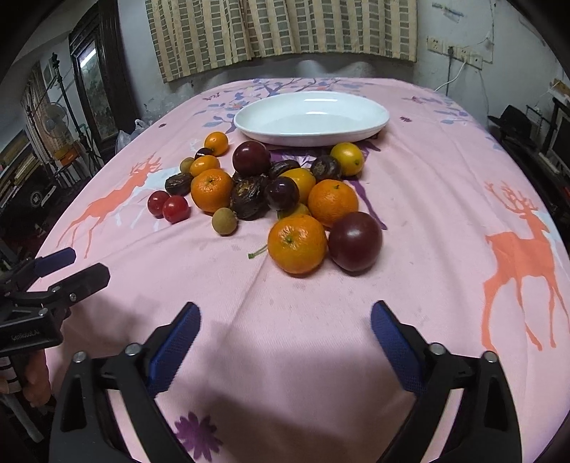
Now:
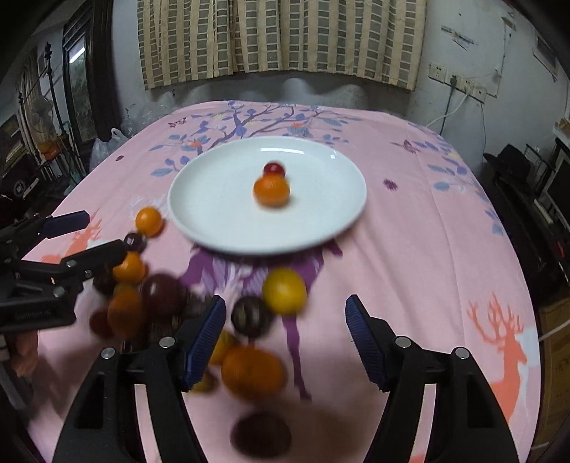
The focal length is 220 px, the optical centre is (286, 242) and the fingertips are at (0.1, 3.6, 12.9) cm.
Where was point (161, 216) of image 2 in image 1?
[227, 139]
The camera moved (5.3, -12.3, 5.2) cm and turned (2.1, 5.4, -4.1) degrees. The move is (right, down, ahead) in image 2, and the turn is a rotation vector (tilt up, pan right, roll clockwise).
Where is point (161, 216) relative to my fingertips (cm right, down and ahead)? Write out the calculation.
Same point in image 1: (227, 139)
Lens distortion: too large to triangulate
Depth by eye ≈ 25.2 cm
Right of the camera ≈ -16.3 cm
Down from the camera ≈ -3.4 cm
Offset = (right, down, depth) - fingertips = (-16.3, -3.4, 25.2) - (0.1, 3.6, 12.9) = (-16.4, -7.0, 12.3) cm
Between the fingers? no
